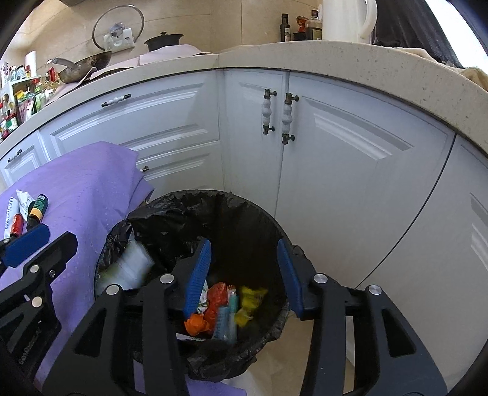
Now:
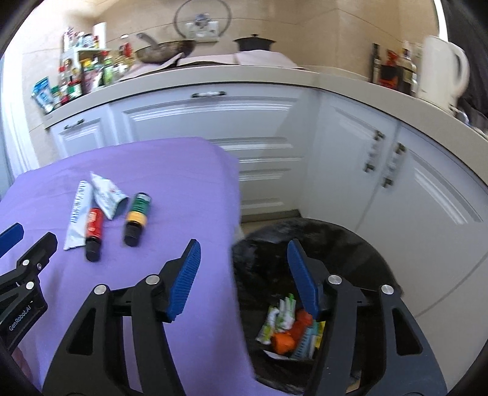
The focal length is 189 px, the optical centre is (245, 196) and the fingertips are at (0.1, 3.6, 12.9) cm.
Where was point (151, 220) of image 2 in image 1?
[45, 214]
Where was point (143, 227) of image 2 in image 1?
[38, 219]
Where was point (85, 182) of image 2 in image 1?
[12, 197]
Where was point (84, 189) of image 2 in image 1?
[12, 203]
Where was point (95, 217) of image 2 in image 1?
[15, 220]
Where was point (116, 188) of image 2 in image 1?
[29, 197]
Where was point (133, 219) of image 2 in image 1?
[32, 213]
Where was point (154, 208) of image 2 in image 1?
[49, 205]
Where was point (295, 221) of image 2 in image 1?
[173, 195]
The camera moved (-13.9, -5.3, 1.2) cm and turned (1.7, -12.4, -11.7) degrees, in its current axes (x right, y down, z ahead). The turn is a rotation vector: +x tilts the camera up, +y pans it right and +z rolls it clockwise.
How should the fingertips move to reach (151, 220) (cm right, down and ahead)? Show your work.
Match in image 1: (45, 214)
Lens distortion: too large to triangulate
Depth: about 20.1 cm
Right of the camera: about -10.9 cm
Down from the camera: about 2.8 cm
From the fingertips = (right, down, depth) - fingertips = (-10.9, 2.8, 20.1) - (0.1, 3.6, 12.9) = (-11.0, -0.8, 7.2) cm
Between the fingers? no
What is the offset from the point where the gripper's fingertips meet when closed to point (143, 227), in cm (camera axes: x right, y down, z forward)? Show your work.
Match in image 1: (38, 219)
Lens distortion: too large to triangulate
Depth: about 18.4 cm
Right of the camera: about -11.2 cm
Down from the camera: about 3.3 cm
From the fingertips = (right, down, depth) - fingertips = (-11.2, 3.3, 18.4) - (0.1, 3.6, 12.9) = (-11.3, -0.3, 5.5) cm
Between the fingers? no
